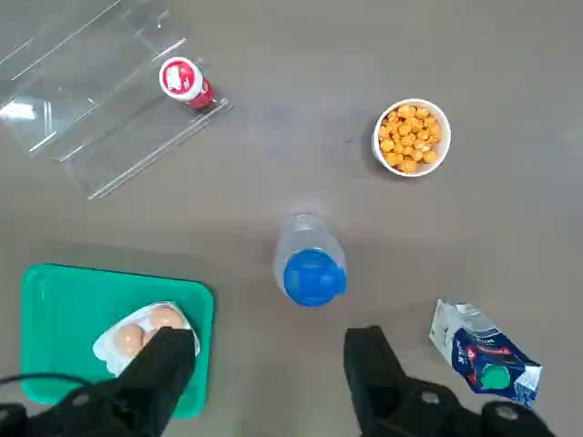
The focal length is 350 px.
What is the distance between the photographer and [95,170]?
0.603m

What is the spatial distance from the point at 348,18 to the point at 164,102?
0.332 meters

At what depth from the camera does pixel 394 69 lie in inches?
22.81

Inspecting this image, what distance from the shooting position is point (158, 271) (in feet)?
2.068

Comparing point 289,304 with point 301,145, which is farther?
point 289,304

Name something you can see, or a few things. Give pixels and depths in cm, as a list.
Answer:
- green tray (55, 301): 63.1 cm
- blue cap (310, 264): 37.7 cm

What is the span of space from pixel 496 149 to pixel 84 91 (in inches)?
27.75

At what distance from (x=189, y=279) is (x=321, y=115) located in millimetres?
369

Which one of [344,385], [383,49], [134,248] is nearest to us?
[383,49]

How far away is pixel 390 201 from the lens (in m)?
0.613

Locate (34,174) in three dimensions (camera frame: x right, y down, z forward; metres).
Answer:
(-0.450, -0.083, 0.604)

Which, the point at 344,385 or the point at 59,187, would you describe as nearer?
the point at 59,187

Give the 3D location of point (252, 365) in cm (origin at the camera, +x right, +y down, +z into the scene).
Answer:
(-7.8, 26.9, 65.8)

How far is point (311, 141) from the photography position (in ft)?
1.961

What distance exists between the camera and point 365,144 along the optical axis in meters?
0.598

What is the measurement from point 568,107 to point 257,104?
0.524m

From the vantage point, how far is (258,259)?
62.8 centimetres

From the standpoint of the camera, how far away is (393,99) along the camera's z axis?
0.587 metres
